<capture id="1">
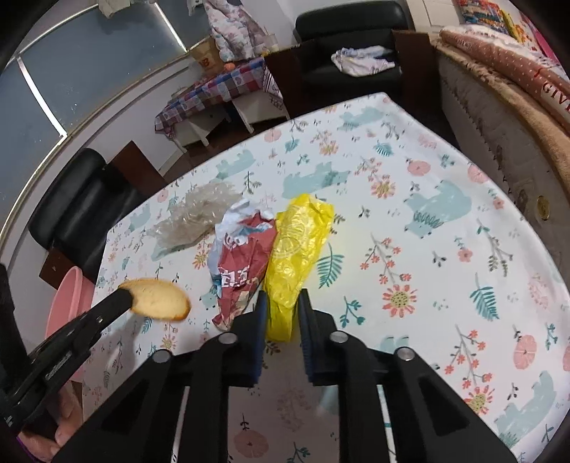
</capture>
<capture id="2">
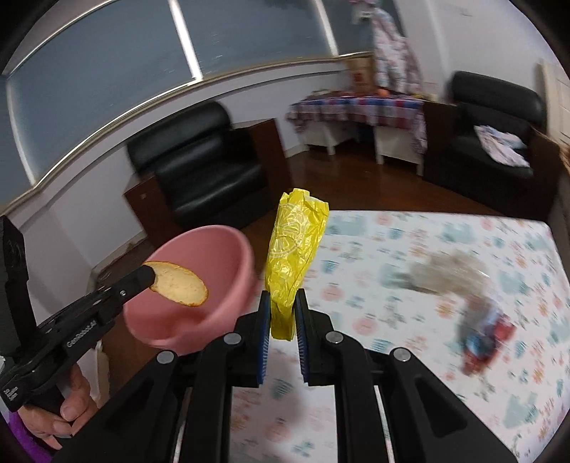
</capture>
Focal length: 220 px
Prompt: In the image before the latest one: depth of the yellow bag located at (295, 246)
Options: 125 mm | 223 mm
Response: 125 mm

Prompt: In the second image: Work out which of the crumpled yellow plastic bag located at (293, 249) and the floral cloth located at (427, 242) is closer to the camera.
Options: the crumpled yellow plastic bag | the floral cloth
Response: the crumpled yellow plastic bag

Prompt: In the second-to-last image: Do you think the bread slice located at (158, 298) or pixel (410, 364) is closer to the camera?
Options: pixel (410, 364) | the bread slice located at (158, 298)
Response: pixel (410, 364)

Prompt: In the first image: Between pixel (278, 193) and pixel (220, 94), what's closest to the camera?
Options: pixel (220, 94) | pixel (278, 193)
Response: pixel (278, 193)

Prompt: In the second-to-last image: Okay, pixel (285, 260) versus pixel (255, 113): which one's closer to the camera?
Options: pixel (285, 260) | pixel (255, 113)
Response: pixel (285, 260)

